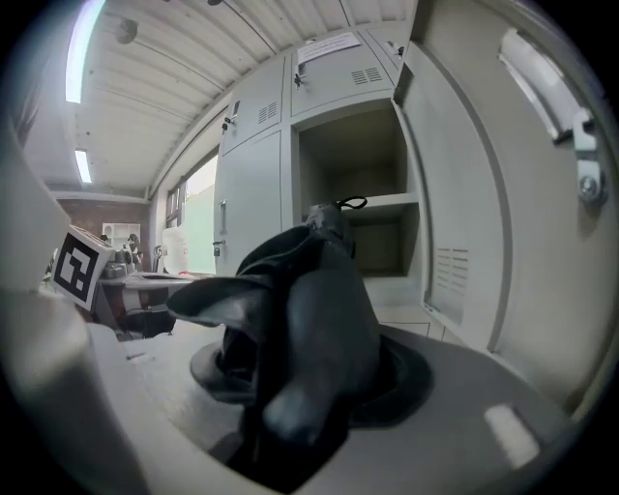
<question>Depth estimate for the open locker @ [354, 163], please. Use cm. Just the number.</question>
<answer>54.4</answer>
